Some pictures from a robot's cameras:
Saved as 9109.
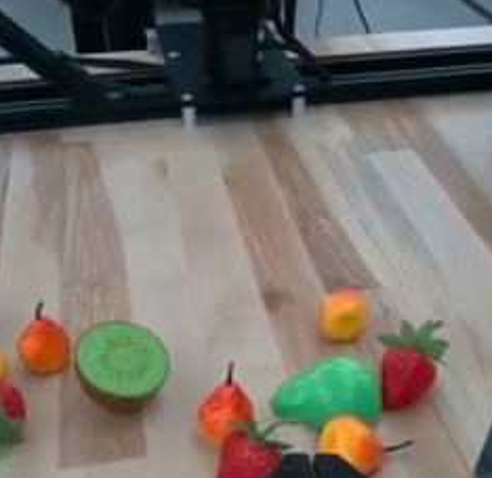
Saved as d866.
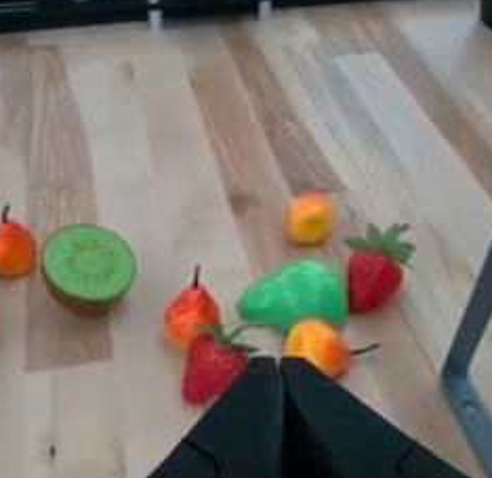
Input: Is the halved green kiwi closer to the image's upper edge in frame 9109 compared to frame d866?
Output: no
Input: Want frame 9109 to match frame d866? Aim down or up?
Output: down
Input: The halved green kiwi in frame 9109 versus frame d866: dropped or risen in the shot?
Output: dropped
